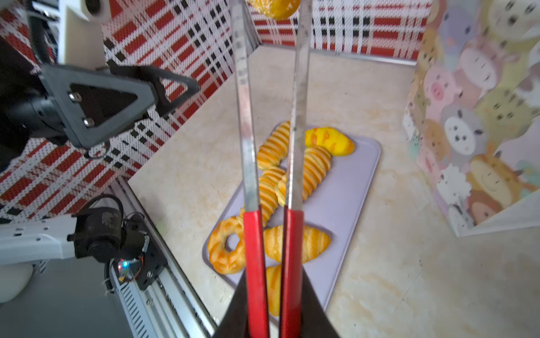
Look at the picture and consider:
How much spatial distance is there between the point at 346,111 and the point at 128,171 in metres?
0.755

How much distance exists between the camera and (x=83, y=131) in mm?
172

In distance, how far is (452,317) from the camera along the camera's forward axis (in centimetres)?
25.7

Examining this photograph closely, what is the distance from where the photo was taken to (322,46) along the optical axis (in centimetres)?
69.4

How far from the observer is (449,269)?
282mm

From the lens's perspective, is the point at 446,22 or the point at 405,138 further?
the point at 405,138

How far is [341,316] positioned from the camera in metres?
0.294

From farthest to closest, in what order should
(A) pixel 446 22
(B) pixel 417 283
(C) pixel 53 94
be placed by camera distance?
(B) pixel 417 283 > (A) pixel 446 22 > (C) pixel 53 94

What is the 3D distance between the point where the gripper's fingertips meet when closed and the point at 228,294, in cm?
33.4

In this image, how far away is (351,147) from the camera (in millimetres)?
406

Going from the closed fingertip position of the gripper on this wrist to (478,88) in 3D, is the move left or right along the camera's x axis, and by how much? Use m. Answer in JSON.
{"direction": "right", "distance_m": 0.212}

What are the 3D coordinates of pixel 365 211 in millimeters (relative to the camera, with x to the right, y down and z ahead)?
(174, 82, 357)

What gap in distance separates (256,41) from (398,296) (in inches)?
36.54

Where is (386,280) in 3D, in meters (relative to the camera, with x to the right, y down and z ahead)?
(0.177, 0.170, 0.298)

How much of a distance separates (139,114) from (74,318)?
56.6 centimetres

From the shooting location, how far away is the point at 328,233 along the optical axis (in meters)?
0.356

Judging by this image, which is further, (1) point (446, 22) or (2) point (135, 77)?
(2) point (135, 77)

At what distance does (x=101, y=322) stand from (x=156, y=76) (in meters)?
0.509

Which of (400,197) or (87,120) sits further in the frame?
(400,197)

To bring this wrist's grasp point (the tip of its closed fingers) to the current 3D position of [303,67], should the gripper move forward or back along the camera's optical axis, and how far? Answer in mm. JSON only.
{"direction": "back", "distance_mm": 29}

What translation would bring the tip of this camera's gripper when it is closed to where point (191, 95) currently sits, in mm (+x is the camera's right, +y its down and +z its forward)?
(-116, -143, 174)

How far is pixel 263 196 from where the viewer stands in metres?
0.387

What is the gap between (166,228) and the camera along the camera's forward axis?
486 millimetres

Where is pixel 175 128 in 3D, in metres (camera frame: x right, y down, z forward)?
(-0.390, -0.136, 0.749)

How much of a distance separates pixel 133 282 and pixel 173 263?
10.3 cm

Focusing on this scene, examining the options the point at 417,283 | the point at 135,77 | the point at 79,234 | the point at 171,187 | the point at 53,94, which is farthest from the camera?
the point at 171,187

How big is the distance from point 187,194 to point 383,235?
1.551 ft
